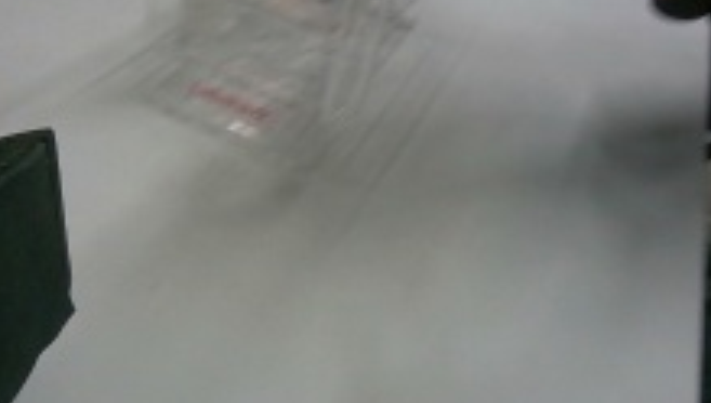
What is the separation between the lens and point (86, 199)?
0.876 ft

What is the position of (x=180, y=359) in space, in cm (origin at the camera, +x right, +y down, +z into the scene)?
(-5.5, 4.9, 22.7)

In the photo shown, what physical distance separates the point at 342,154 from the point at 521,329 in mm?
108

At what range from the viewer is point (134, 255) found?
252mm

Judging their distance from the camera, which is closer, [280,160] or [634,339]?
[634,339]

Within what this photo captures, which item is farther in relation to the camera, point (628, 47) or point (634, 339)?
point (628, 47)

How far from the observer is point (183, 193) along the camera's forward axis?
279 millimetres

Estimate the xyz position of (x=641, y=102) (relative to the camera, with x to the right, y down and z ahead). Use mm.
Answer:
(164, -57, 403)

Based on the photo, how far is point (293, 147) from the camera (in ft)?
1.00

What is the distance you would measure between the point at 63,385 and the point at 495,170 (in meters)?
0.20

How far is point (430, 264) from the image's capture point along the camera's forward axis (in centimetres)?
27.9

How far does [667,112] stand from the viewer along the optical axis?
401 mm

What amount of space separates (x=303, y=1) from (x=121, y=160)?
0.322ft

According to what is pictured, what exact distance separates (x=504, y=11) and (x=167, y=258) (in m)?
0.30

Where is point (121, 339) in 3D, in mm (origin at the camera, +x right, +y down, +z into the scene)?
(-74, 43, 227)

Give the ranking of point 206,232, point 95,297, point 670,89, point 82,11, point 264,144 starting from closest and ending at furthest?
point 95,297 → point 206,232 → point 264,144 → point 82,11 → point 670,89

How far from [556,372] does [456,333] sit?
0.121ft

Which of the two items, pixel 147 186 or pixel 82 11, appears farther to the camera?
pixel 82 11

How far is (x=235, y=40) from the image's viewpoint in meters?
0.28

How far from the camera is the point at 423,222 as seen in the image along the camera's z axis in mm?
295

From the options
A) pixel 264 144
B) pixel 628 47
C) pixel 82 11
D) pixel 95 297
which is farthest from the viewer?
pixel 628 47

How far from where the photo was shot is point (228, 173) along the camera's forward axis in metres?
0.29

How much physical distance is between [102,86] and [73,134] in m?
0.04
